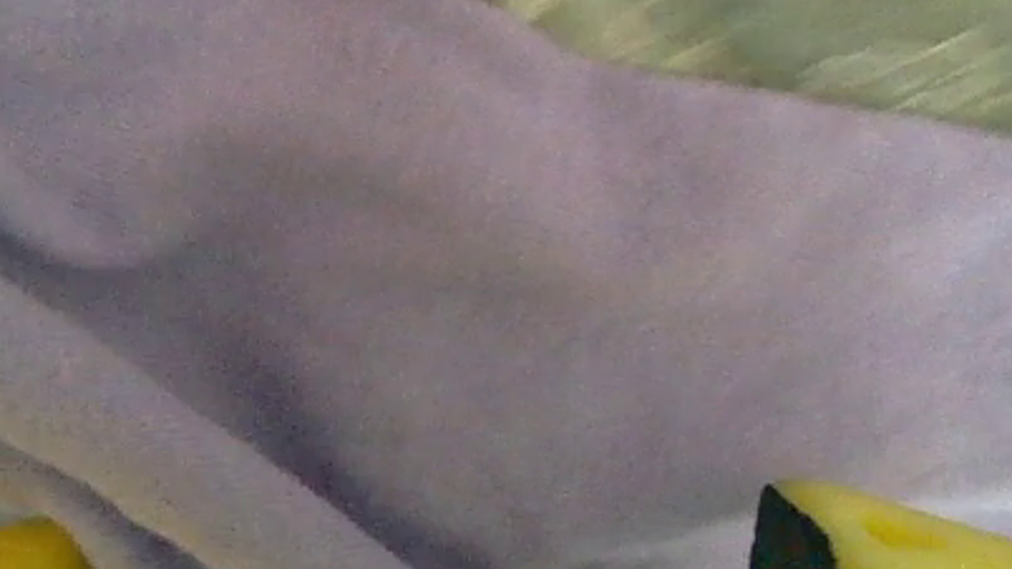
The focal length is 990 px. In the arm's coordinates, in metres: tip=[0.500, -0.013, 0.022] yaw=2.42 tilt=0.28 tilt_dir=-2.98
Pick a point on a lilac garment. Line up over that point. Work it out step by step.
Lilac garment: pixel (404, 333)
Going straight down, the gripper lands at: (413, 506)
Gap right in the picture: about 0.000 m
Gap up in the picture: about 0.018 m
Picture right, in the arm's axes = (cos(yaw), sin(yaw)) = (cos(2.42), sin(2.42)) = (-0.751, 0.661)
Picture up, in the arm's axes = (-sin(yaw), cos(yaw)) = (-0.661, -0.751)
Move = gap right * picture right + gap up * picture up = 0.000 * (-0.751, 0.661) + 0.018 * (-0.661, -0.751) = (-0.012, -0.014) m
Target = tip + move = (0.500, -0.013) + (-0.012, -0.014) = (0.488, -0.027) m
Length of the move = sqrt((-0.012)^2 + (-0.014)^2) = 0.018 m
Lined up to begin with (within 0.02 m)? 0.018 < 0.02, so yes
